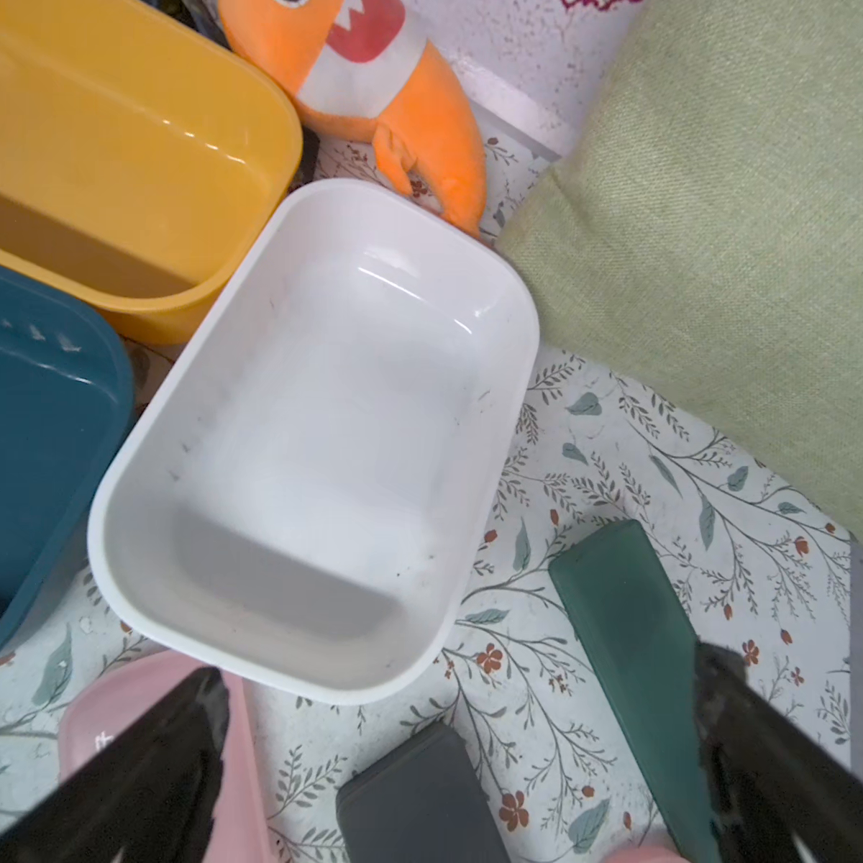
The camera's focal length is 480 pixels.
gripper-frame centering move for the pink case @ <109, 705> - 16.0 cm to the left and 11.6 cm down
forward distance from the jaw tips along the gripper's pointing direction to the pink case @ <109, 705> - 7.8 cm
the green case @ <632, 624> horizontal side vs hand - right
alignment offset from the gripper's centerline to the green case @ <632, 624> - 10.9 cm to the right and 16.1 cm down
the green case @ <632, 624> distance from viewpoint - 31.3 cm
